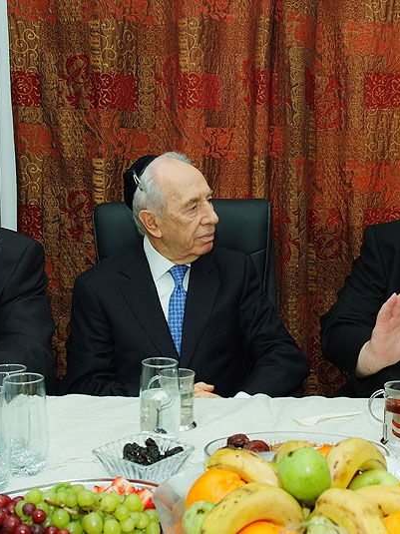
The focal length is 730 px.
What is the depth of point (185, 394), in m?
1.240
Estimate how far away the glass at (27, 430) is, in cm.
109.5
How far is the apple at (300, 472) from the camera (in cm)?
85.7
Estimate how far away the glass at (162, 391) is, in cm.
120.5
